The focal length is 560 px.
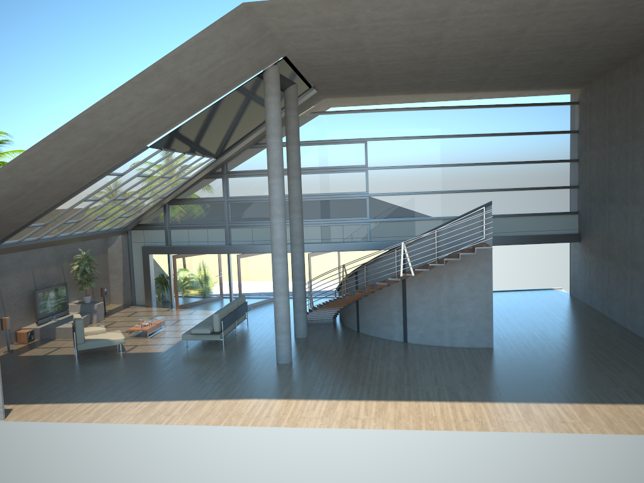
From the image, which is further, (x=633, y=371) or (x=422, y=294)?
(x=422, y=294)

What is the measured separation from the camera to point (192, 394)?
1141 cm

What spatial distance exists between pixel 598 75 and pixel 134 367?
15158 millimetres

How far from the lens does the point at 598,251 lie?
17.3m

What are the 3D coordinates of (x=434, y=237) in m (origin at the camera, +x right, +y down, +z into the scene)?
(2.56, -0.09, 12.64)

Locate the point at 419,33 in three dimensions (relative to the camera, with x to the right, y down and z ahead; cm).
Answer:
(197, -419, 1121)

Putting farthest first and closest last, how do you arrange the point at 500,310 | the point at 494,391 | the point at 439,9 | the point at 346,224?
the point at 346,224
the point at 500,310
the point at 494,391
the point at 439,9

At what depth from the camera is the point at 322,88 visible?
1686 centimetres

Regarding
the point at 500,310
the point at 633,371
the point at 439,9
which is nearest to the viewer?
the point at 439,9

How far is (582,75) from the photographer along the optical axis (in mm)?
16361

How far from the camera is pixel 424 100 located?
19.8 m

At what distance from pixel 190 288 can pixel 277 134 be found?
9676 mm

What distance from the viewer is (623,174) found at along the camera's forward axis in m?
15.2

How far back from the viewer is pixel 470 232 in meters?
13.7

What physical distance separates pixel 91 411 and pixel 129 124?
5685mm

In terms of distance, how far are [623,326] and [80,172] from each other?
47.7 ft

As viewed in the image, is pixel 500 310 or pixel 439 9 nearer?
pixel 439 9

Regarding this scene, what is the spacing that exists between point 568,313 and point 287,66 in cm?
1128

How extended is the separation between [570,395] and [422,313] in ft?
14.5

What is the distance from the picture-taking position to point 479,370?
12.2m

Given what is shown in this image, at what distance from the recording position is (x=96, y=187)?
13901 mm

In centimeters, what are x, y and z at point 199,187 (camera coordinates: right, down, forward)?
(-437, -192, 1994)

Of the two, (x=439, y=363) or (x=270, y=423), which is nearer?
(x=270, y=423)
